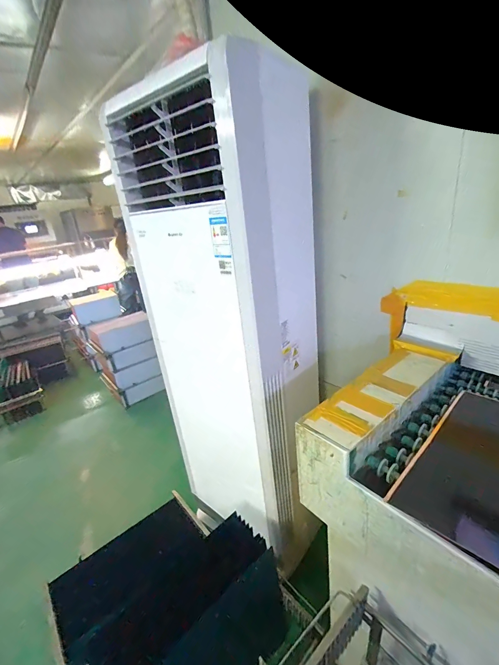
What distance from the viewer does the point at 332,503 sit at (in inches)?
28.92

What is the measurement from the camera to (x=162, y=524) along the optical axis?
4.303 feet

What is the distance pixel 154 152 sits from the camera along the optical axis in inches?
36.16

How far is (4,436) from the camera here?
7.500ft

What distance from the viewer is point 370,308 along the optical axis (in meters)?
1.14

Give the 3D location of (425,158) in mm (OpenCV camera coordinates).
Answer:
(480, -474, 861)

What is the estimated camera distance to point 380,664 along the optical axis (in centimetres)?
74.5

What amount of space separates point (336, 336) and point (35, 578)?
1812 millimetres

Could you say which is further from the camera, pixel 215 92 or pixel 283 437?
pixel 283 437

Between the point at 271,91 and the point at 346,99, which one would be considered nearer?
the point at 271,91

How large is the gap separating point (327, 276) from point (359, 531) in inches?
33.30

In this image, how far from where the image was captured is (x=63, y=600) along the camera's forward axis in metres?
1.16

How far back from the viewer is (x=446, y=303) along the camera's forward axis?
96.1cm

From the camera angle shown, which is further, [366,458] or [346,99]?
[346,99]

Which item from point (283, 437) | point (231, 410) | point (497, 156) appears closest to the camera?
point (497, 156)

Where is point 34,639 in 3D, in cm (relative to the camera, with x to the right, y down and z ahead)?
(-86.7, 123.7, 127.0)

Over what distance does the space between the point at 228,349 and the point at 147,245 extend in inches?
24.03

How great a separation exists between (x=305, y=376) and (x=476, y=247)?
0.67 m

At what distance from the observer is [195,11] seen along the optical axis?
118.0 centimetres

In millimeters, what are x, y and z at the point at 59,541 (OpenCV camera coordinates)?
(-1001, 1100, 1658)

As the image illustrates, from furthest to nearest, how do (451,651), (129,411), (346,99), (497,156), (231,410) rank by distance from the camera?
(129,411)
(231,410)
(346,99)
(497,156)
(451,651)

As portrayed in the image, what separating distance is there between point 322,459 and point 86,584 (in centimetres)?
113.2

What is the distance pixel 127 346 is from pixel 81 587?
5.656 feet
